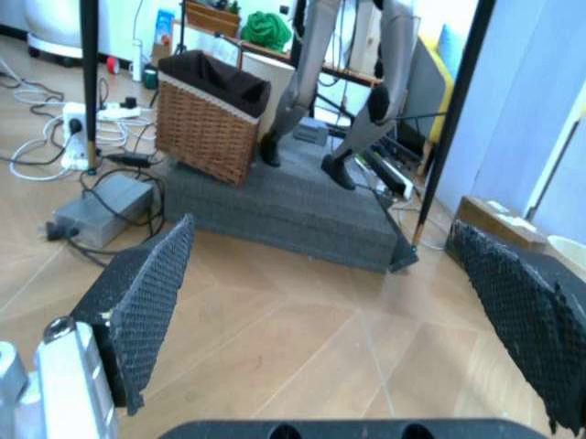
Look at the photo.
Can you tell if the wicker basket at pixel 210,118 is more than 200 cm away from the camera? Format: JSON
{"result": false}
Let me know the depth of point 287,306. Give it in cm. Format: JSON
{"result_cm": 78.7}
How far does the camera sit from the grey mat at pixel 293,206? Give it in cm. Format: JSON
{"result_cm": 96.7}
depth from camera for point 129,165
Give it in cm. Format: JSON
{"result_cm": 116.1}
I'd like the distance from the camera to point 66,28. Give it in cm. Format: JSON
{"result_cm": 194.9}
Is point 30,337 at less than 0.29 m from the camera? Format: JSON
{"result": false}
